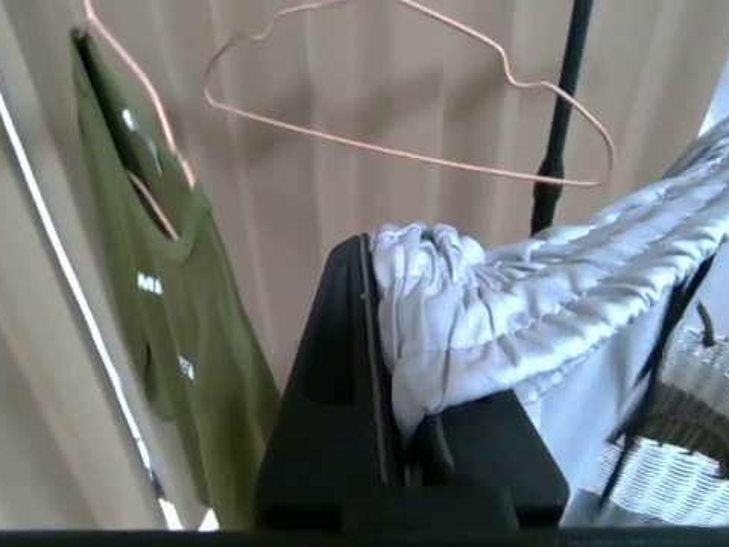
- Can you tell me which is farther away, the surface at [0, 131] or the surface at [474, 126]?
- I'd go with the surface at [474, 126].
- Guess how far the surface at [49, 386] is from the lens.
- About 0.695 metres.
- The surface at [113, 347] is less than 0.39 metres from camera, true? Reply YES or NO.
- NO
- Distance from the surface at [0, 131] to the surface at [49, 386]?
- Roughly 0.374 metres.
